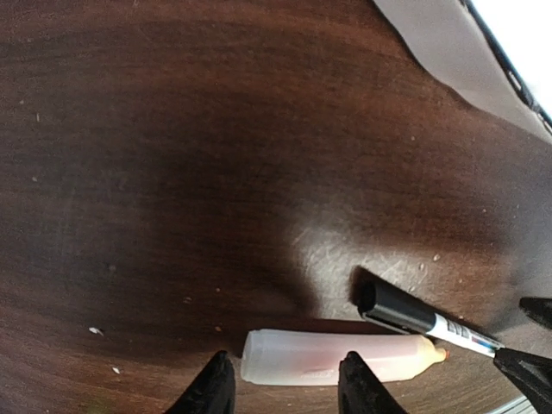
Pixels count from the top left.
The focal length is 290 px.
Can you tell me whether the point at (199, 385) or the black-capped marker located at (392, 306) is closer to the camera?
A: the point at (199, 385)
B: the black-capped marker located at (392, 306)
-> A
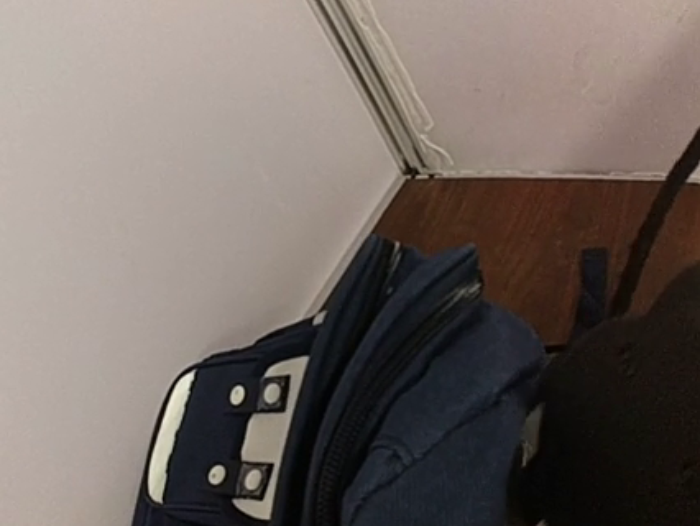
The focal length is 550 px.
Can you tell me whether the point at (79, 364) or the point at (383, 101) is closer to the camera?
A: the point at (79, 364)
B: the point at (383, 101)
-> A
